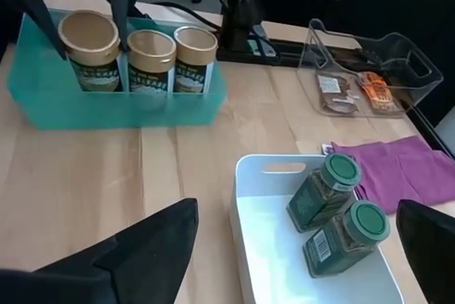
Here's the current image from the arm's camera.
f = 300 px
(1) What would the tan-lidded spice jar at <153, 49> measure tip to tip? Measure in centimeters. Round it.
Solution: Around 8 centimeters long.
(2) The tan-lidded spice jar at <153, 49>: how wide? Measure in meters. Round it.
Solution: I'd put it at 0.05 meters.
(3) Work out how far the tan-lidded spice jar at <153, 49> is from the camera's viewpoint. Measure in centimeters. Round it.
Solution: Close to 37 centimeters.
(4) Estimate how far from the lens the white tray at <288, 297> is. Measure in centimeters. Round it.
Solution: The depth is 33 centimeters.
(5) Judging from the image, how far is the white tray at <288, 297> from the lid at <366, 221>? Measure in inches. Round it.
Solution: It comes to 5 inches.
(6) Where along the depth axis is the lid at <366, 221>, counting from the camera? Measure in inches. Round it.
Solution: 11 inches from the camera.
